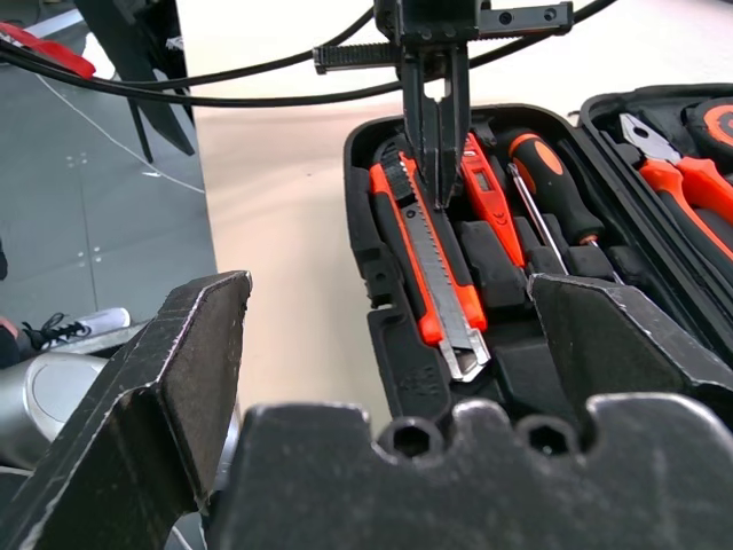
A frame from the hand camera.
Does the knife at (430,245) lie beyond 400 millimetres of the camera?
no
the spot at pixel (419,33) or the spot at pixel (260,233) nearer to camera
spot at pixel (419,33)
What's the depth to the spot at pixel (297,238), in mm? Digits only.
254
